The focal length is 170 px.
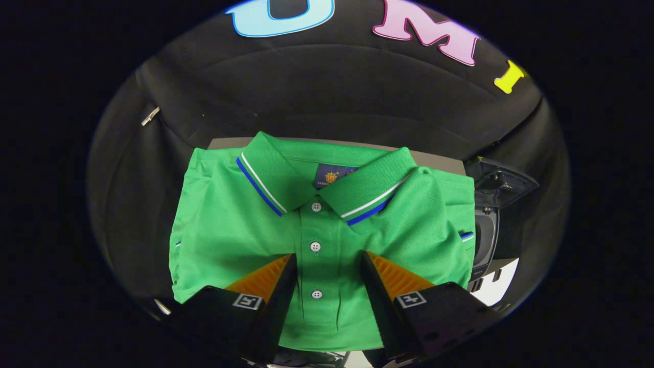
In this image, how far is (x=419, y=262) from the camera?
11.9cm

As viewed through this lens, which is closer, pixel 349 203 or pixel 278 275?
pixel 278 275

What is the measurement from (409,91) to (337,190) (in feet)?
1.859

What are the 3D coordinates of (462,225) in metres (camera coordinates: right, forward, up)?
(0.152, 0.144, -0.045)

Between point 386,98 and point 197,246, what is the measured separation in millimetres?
673

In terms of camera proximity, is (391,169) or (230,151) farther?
(230,151)

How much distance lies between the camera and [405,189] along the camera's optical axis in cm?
14.0

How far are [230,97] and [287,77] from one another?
251 mm

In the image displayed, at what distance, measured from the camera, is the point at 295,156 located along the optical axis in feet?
0.560

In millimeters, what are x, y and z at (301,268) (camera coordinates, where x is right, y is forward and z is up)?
(-24, 127, -75)

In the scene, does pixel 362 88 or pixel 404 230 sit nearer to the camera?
pixel 404 230

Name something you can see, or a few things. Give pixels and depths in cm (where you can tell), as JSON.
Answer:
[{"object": "open washer", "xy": [493, 215]}, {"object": "folded green shirt", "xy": [327, 230], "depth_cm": 14.0}]

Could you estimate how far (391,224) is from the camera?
0.138 meters

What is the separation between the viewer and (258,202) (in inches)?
6.19

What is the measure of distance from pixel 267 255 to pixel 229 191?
3.36 inches

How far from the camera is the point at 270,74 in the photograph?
1.267 feet

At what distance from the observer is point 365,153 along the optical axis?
0.551 feet

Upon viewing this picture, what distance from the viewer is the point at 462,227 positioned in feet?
0.469
